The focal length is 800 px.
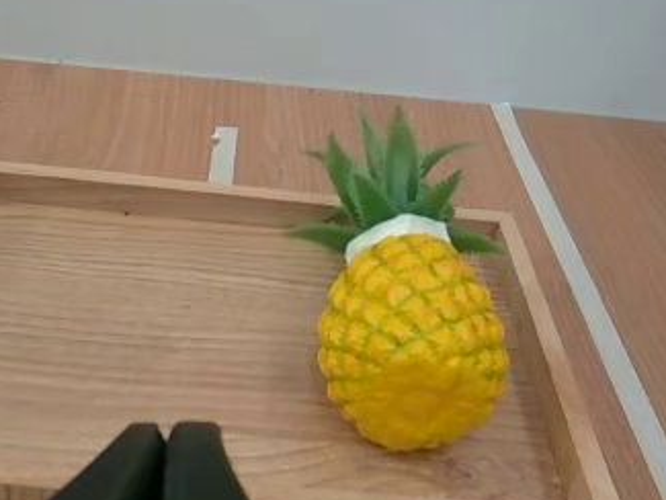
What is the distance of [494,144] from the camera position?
18.10 inches

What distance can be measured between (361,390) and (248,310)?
0.08m

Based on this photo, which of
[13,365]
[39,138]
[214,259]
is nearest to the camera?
[13,365]

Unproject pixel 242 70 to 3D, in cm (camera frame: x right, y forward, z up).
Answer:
(-5.5, 47.7, 10.9)

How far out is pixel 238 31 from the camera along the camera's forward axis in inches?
18.17

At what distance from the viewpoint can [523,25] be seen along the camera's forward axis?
470mm

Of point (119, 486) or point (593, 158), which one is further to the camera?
point (593, 158)

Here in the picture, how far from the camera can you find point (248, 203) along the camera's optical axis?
344 millimetres

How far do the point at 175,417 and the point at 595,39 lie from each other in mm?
349

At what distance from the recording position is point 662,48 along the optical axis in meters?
0.49

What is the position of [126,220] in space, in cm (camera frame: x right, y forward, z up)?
(-9.0, 33.8, 1.3)

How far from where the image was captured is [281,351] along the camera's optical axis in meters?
0.29

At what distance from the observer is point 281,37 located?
466mm

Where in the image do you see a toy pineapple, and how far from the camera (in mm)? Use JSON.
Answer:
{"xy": [414, 332], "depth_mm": 232}

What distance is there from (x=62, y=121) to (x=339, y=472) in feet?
0.84

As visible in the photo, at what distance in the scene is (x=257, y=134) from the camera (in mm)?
433

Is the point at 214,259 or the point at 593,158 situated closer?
the point at 214,259

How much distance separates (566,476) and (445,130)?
0.807 feet
